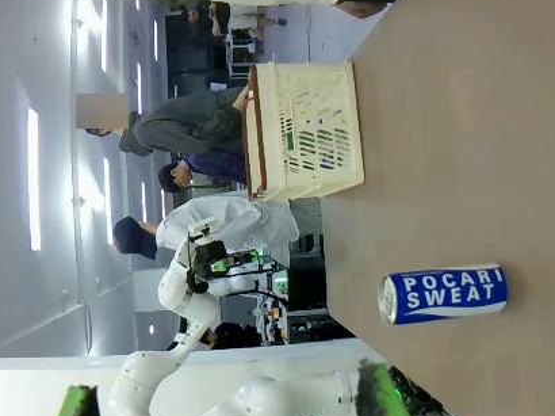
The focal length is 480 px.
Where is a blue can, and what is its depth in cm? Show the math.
Position in the image: (414, 297)
Endpoints: (440, 269), (445, 317)
Span in pixels = sqrt((445 - 440)**2 + (317 - 269)**2) = 48 px
Actual span ~ 4.8 cm
Distance from the camera = focal length * actual span / span in pixels = 480 * 4.8 / 48 = 48.0 cm
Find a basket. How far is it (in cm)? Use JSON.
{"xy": [303, 145], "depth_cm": 91.2}
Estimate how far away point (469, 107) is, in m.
0.494
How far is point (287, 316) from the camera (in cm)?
331.0
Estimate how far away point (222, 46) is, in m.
6.360
